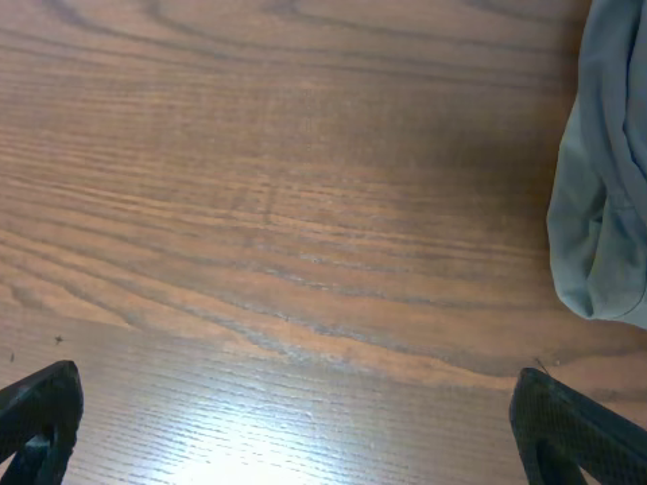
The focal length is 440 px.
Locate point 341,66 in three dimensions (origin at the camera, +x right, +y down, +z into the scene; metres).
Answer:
(0.012, -0.121, 0.301)

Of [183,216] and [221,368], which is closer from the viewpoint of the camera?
[221,368]

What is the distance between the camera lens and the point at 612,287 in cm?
22.4

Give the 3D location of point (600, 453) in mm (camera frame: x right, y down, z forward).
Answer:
(44, 33, 72)

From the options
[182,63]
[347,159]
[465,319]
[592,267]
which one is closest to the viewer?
[592,267]

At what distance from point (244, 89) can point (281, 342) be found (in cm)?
17.7

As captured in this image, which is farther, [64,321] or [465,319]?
[64,321]

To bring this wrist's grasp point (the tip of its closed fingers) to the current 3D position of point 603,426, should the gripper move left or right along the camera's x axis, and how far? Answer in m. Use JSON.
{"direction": "right", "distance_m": 0.050}

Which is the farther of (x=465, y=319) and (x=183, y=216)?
(x=183, y=216)

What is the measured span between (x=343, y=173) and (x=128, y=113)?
0.168 metres

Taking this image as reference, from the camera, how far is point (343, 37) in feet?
0.999

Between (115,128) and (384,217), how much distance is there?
0.209 meters

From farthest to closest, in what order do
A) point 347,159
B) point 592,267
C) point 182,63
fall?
point 182,63, point 347,159, point 592,267

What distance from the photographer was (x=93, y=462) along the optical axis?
0.901 feet

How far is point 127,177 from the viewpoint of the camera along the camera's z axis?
307 millimetres

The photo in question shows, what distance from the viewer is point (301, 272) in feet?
0.917

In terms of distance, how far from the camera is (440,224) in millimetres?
275

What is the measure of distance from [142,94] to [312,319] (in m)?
0.208

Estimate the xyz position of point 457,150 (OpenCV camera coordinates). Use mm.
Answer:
(84, -58, 281)

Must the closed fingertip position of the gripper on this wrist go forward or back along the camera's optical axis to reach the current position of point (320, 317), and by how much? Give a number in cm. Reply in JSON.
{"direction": "forward", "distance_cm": 17.9}

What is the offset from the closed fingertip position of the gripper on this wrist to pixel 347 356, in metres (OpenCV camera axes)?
(0.020, 0.035, 0.173)

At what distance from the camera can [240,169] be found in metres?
0.297

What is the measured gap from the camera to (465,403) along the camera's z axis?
25.5 centimetres

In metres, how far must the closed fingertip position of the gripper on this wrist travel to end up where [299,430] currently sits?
0.186

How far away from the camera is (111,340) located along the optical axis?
287mm

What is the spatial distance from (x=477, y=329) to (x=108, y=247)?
249 mm

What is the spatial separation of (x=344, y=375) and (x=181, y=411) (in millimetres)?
107
